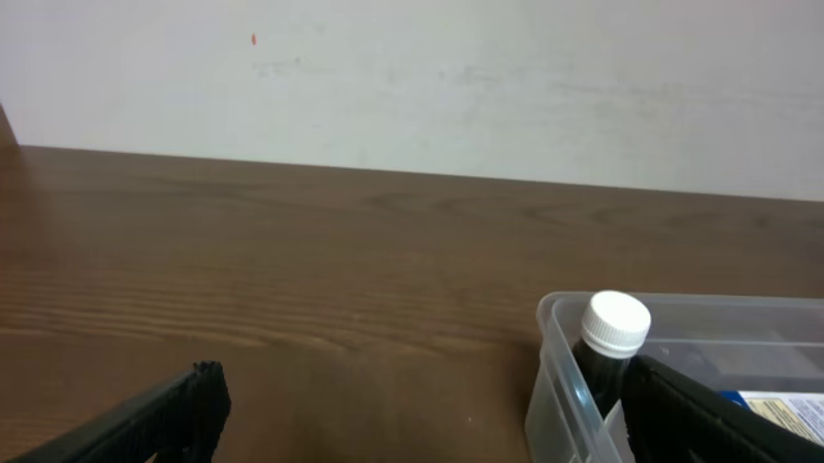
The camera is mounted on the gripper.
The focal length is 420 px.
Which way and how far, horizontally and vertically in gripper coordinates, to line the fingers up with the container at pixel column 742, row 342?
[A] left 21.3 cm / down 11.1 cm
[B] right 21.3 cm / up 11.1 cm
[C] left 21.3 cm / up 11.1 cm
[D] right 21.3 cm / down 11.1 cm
D
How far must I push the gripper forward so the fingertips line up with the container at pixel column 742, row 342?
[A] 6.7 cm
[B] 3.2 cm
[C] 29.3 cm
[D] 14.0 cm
D
